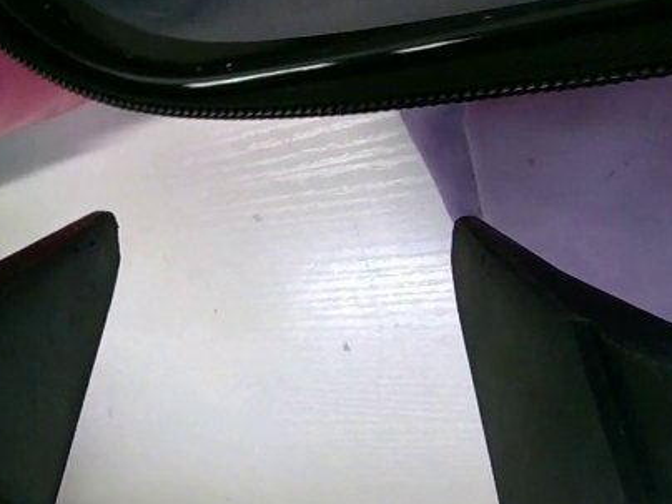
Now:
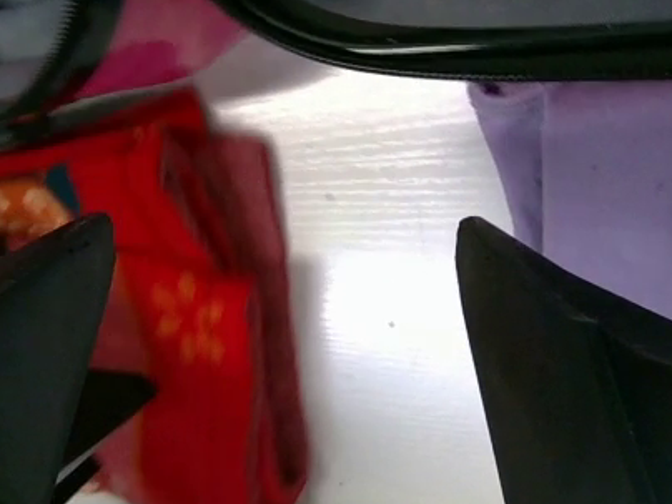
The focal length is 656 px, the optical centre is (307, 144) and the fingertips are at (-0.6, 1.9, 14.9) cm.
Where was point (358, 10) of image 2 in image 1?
[192, 28]
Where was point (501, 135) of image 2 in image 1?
[426, 131]
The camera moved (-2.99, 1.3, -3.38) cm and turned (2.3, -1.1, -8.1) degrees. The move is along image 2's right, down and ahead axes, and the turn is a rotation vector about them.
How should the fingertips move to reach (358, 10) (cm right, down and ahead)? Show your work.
In image 1: (192, 28)
Lens distortion: small
Corrected for the turn = (192, 28) rotated by (-2.3, 1.1, 8.1) degrees = (221, 41)
Shift in x = 221 − 358 = -137 px
Pixels from centre = 221 − 307 = -86 px
Depth = (focal length × move right − pixels from centre × move ahead) ÷ shift = (656 × (-2.99) − (-86) × (-3.38)) ÷ (-137) = (-1961.44 − 290.68) ÷ (-137) = -2252.12 ÷ (-137) = 16.4 cm
Right of the camera = (x − centre x) × depth ÷ focal length = (358 − 307) × 16.4 ÷ 656 = 1.3 cm
Down from the camera = (y − centre y) × depth ÷ focal length = (10 − 144) × 16.4 ÷ 656 = -3.3 cm
Offset = (right, down, depth) − fingertips = (1.3, -3.3, 16.4) − (-0.6, 1.9, 14.9) = (1.9, -5.2, 1.5) cm
Between the fingers? no
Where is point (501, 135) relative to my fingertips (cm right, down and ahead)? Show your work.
In image 1: (426, 131)
Lens distortion: small
Corrected for the turn = (426, 131) rotated by (-2.3, 1.1, 8.1) degrees = (438, 175)
Shift in x = 438 − 501 = -63 px
Pixels from centre = 438 − 307 = 131 px
Depth = (focal length × move right − pixels from centre × move ahead) ÷ shift = (656 × (-2.99) − 131 × (-3.38)) ÷ (-63) = (-1961.44 − (-442.78)) ÷ (-63) = -1518.66 ÷ (-63) = 24.1 cm
Right of the camera = (x − centre x) × depth ÷ focal length = (501 − 307) × 24.1 ÷ 656 = 7.1 cm
Down from the camera = (y − centre y) × depth ÷ focal length = (135 − 144) × 24.1 ÷ 656 = -0.3 cm
Offset = (right, down, depth) − fingertips = (7.1, -0.3, 24.1) − (-0.6, 1.9, 14.9) = (7.7, -2.2, 9.2) cm
Between the fingers? no
